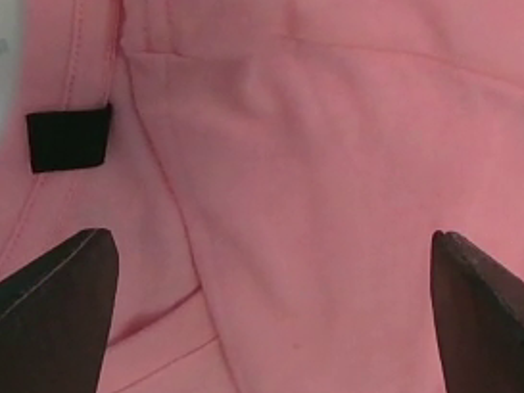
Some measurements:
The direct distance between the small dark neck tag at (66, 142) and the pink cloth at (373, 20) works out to 9 cm.
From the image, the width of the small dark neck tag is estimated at 2 cm.
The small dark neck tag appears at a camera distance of 19 cm.
